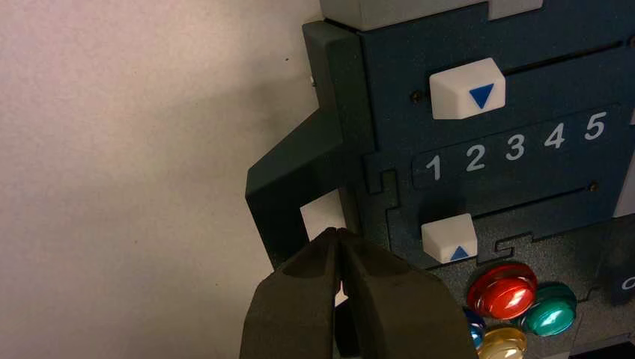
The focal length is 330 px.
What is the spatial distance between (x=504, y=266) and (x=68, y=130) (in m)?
0.230

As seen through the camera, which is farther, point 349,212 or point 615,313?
point 615,313

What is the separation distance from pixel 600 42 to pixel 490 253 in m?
0.085

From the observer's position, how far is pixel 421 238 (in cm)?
12.8

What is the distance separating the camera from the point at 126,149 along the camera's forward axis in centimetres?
18.4

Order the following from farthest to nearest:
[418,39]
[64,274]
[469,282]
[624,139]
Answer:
[64,274] > [469,282] > [624,139] > [418,39]

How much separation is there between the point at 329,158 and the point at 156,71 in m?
0.116

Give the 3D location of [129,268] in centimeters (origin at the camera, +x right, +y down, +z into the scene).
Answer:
(-13.2, 6.2, 22.7)

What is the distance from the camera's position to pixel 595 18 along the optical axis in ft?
0.305

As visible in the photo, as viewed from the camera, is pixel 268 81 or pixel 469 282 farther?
pixel 268 81

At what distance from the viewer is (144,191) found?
0.198 m

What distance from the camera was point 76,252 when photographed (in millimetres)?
215

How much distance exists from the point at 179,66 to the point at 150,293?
0.171 m

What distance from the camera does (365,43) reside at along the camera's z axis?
0.285ft

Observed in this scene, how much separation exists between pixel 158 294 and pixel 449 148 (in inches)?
9.16

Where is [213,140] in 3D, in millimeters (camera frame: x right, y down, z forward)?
(-60, -23, 188)

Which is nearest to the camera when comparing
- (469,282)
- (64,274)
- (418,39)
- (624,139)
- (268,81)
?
(418,39)

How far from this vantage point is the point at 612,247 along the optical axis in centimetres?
14.9

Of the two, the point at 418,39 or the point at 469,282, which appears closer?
the point at 418,39

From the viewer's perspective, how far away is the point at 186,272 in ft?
0.774

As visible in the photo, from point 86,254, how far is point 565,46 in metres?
0.275

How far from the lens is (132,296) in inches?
9.46

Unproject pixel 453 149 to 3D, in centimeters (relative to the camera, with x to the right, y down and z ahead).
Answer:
(4.6, -1.0, 10.9)
